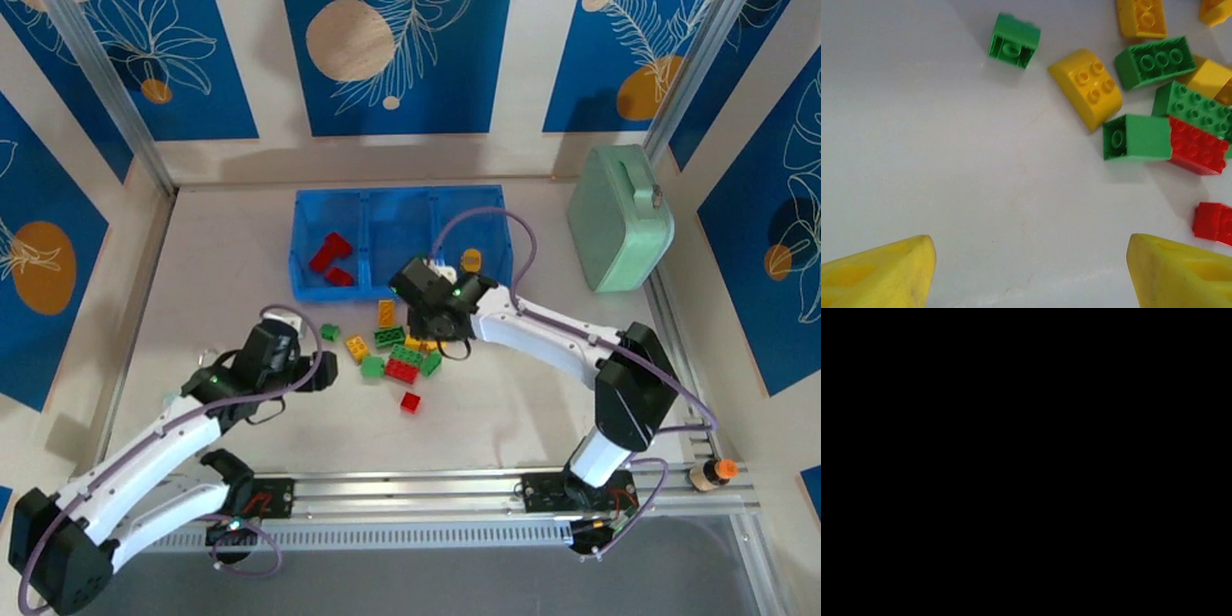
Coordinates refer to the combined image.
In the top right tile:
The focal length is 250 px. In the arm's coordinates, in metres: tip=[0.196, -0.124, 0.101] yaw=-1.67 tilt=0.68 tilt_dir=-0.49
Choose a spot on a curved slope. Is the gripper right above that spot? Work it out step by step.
Curved slope: at (1085, 87)
Where the gripper would land: (993, 224)
Gap right in the picture: about 0.064 m
Gap up in the picture: about 0.100 m
Picture right, in the arm's axes = (cos(yaw), sin(yaw)) = (cos(-1.67), sin(-1.67)) = (-0.099, -0.995)
Picture up, in the arm's axes = (-sin(yaw), cos(yaw)) = (0.995, -0.099)
Move = gap right * picture right + gap up * picture up = 0.064 * (-0.099, -0.995) + 0.100 * (0.995, -0.099) = (0.093, -0.074) m
Target = tip + move = (0.196, -0.124) + (0.093, -0.074) = (0.289, -0.198) m
Distance to move = sqrt(0.093^2 + (-0.074)^2) = 0.119 m
Lined up (within 0.02 m)? 0.119 >= 0.02, so no
